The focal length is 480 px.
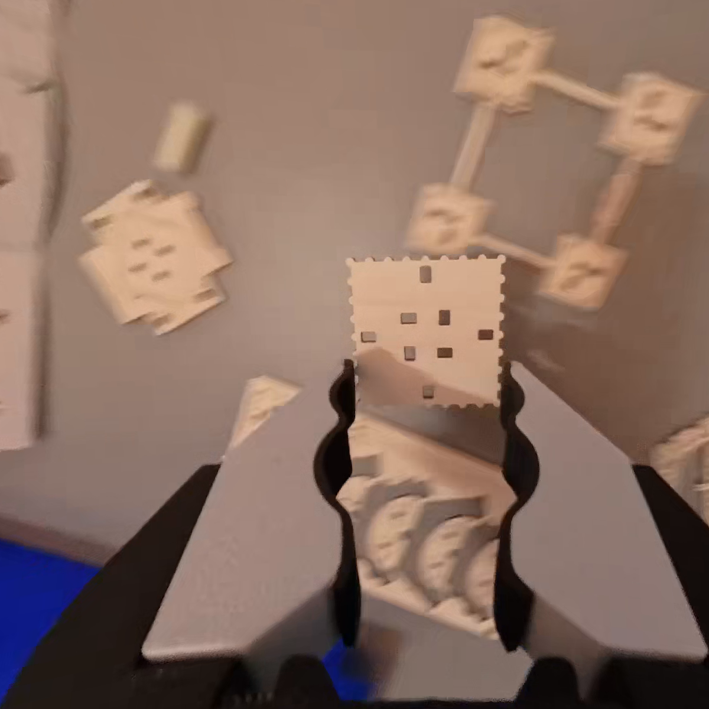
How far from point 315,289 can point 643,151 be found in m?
0.143

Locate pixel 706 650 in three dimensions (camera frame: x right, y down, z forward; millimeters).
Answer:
(46, 39, 51)

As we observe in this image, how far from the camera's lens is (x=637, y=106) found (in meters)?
0.175

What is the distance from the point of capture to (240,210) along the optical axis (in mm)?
226

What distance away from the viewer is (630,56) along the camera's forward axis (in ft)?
0.585

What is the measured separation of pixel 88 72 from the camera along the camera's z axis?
0.231 metres

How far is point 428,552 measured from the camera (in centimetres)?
22.9

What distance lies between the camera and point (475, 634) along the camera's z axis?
23.2 cm

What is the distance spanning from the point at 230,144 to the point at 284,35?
4.6 cm

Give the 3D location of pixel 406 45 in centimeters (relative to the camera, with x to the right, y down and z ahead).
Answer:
(2.4, -11.6, 19.9)

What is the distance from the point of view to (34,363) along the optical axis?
0.843 feet

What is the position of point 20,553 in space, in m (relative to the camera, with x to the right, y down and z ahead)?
(-0.175, 0.111, 0.279)

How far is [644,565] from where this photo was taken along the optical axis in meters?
0.063

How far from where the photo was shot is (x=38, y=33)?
22.7cm
